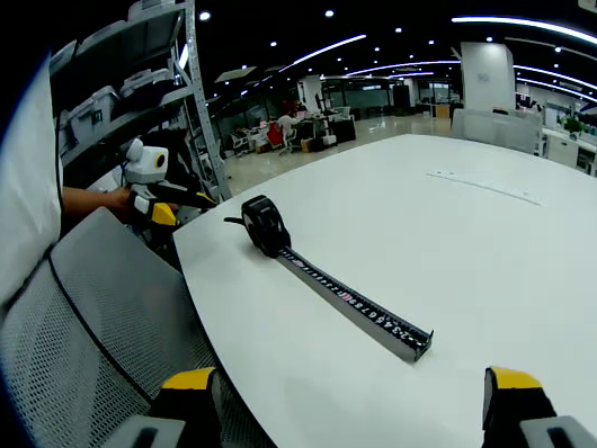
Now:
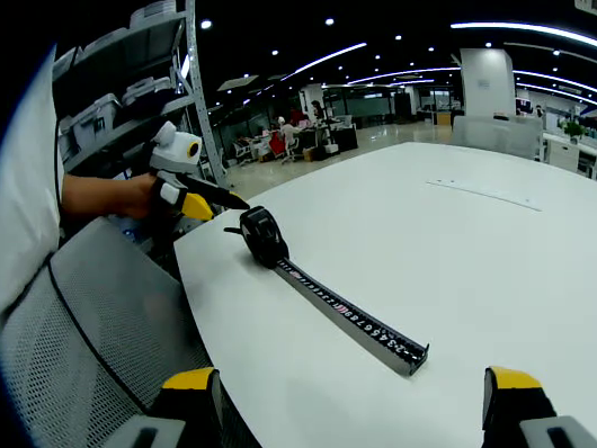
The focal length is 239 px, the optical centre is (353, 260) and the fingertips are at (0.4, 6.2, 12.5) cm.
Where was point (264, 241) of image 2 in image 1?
[266, 230]
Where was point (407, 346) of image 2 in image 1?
[412, 333]
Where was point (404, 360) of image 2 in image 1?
[409, 346]
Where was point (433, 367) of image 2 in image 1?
[437, 354]
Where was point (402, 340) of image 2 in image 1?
[407, 327]
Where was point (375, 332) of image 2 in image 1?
[380, 319]
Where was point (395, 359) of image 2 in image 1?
[400, 346]
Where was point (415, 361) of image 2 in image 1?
[419, 347]
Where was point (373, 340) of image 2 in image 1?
[378, 327]
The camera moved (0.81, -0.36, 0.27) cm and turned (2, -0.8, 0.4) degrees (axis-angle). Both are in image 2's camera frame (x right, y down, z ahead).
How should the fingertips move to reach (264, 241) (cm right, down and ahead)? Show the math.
In image 1: (266, 230)
Lens distortion: small
Without the rotation = (266, 230) rotated by (-2, 0.8, -0.4) degrees = (270, 239)
Parallax in x = 270 - 264 = 6 px, too small to triangulate
Estimated depth ≈ 33.1 cm
Right of the camera ≈ -13.1 cm
Down from the camera ≈ -2.7 cm
Offset = (right, down, depth) - fingertips = (-13.1, -2.7, 33.1) - (0.4, 6.2, 12.5) = (-13.5, -8.9, 20.6) cm
Between the fingers? no
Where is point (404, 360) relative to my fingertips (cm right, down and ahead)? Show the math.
In image 1: (409, 346)
Lens distortion: small
Without the rotation = (409, 346) rotated by (-2, 0.8, -0.4) degrees = (414, 355)
Parallax in x = 414 - 404 = 10 px
Pixels from centre = 414 - 353 = 61 px
Depth = (focal length · move right - pixels from centre · move ahead) / parallax = (239 · 0.81 - 61 · 0.27) / 10 = (193.59 - 16.47) / 10 = 177.12 / 10 = 17.7 cm
Right of the camera ≈ 4.2 cm
Down from the camera ≈ 8.1 cm
Offset = (right, down, depth) - fingertips = (4.2, 8.1, 17.7) - (0.4, 6.2, 12.5) = (3.8, 1.9, 5.2) cm
Between the fingers? no
